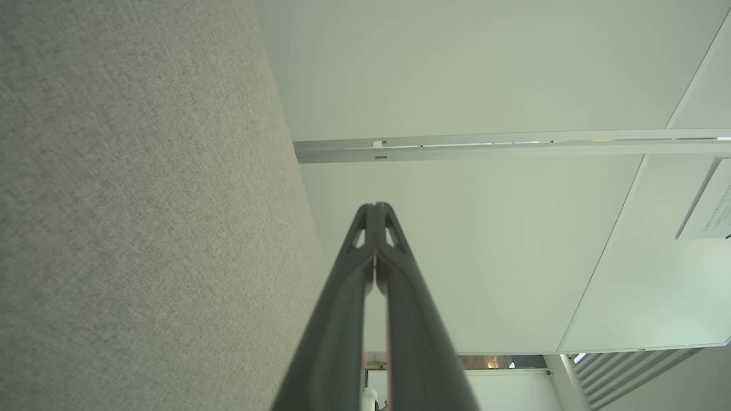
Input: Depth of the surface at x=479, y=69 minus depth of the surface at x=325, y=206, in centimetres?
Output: Approximately -27.0 centimeters.
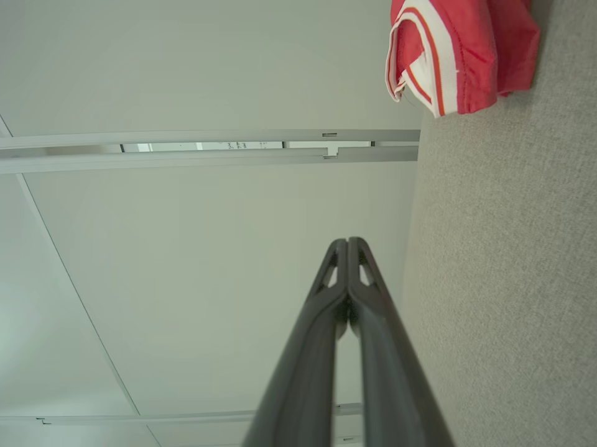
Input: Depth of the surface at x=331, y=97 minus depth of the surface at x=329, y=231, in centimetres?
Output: Approximately -12.9 centimeters.
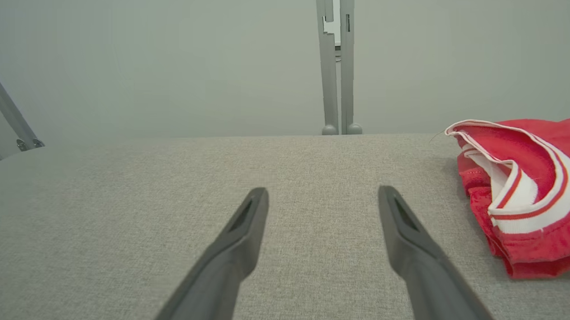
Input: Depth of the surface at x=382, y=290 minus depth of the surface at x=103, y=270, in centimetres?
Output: Approximately -6.3 centimeters.
